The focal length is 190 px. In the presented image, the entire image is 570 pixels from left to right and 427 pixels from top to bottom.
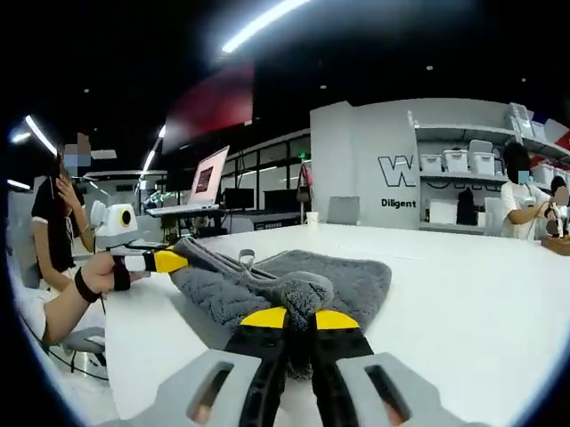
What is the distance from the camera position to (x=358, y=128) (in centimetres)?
252.8

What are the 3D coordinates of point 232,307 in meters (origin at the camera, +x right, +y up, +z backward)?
(-0.057, -0.076, -0.150)

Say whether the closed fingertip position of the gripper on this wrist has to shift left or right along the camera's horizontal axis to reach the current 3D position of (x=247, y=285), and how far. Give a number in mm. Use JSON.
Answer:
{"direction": "left", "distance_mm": 57}

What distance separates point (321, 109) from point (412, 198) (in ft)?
6.47

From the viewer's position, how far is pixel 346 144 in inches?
100.33

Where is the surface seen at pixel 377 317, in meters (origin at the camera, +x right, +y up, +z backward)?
(0.103, -0.120, -0.200)

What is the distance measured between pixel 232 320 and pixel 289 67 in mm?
2503

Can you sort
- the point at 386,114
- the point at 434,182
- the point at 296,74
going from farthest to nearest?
the point at 386,114
the point at 296,74
the point at 434,182

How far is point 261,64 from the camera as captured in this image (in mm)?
1580

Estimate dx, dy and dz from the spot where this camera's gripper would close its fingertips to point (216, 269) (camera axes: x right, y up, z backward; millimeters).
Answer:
(-101, 2, -69)

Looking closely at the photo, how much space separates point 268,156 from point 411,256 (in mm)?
4156

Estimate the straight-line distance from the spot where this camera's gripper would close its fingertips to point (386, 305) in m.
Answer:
0.16

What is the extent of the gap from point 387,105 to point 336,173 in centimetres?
138.9

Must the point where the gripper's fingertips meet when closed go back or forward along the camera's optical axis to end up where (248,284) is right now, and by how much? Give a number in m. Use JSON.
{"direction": "forward", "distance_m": 0.038}

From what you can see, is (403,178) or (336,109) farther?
(336,109)

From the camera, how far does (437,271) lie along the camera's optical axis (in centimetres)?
26.6

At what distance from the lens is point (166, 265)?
202 mm

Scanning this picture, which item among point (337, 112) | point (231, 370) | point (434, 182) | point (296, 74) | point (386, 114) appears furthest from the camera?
point (337, 112)

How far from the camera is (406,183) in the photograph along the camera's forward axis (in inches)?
88.77

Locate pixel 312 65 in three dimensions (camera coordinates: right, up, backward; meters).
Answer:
(0.200, 1.912, -1.694)

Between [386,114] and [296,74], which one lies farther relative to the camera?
[386,114]

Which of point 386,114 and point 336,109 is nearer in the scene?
point 386,114

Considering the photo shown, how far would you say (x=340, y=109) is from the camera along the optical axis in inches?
98.97

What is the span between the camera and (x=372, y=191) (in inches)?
100.84

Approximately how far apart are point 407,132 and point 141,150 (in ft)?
15.81

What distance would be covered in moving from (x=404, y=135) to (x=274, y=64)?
1.97 m

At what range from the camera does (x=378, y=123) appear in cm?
232.9
